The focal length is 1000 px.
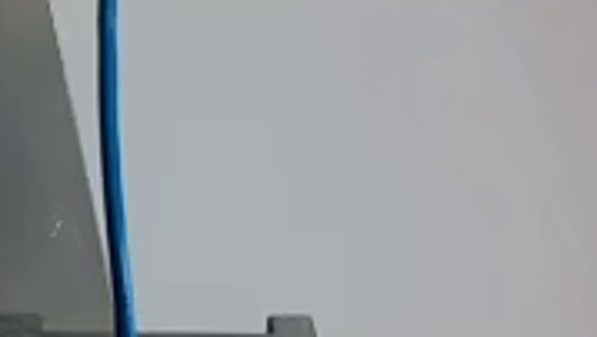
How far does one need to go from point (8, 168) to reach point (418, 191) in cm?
85.0

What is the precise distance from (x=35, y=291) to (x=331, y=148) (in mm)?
808

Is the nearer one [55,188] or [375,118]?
[55,188]

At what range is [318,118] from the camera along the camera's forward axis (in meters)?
1.14

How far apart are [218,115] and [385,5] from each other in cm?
24.6

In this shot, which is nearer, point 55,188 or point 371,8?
point 55,188

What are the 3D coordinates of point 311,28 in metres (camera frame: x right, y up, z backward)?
(0.014, 0.158, -1.164)

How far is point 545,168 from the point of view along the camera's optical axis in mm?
1233

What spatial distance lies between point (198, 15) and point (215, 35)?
2.9 centimetres

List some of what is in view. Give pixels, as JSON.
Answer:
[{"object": "blue cable", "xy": [111, 55]}]

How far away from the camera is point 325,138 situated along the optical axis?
1140 mm

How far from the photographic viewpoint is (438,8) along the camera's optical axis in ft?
4.02

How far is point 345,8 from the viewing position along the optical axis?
1.18 m

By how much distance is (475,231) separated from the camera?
46.61 inches

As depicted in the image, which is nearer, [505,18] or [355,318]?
[355,318]

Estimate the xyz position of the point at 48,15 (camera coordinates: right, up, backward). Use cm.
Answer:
(-9.2, 5.7, -36.7)

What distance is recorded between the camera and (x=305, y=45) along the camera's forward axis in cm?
115.7

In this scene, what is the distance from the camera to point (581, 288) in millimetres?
1220
